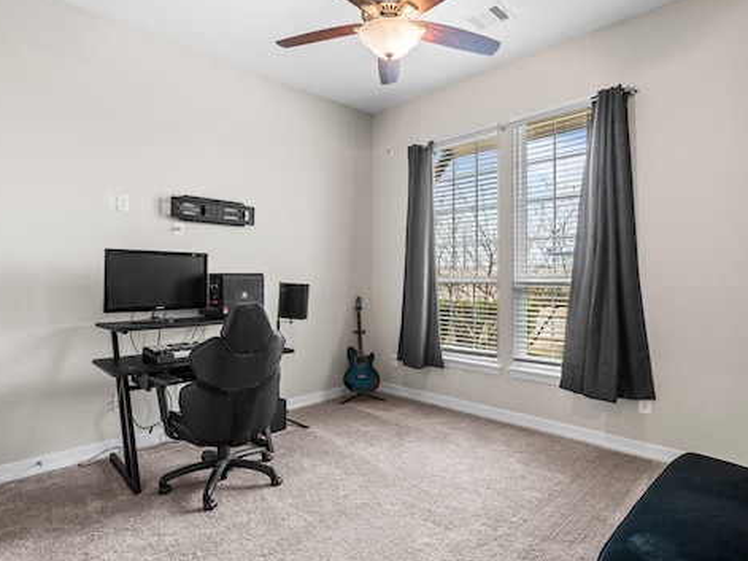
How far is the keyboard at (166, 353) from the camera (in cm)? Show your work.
Edges: (142, 351), (198, 345)
True size: about 35.2 cm
Apparent size = sqrt((198 - 142)^2 + (351 - 345)^2) = 56 px
Focal length: about 460 px
Depth = focal length * true size / apparent size = 460 * 35.2 / 56 = 289.1 cm
